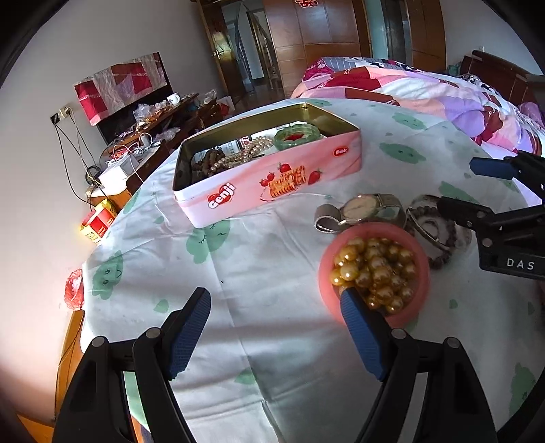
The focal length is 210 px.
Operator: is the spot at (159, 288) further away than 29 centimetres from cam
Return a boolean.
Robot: False
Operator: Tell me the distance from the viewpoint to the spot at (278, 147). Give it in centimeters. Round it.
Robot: 26
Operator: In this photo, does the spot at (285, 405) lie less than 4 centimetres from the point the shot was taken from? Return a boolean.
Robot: False
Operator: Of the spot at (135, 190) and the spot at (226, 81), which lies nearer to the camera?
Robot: spot at (135, 190)
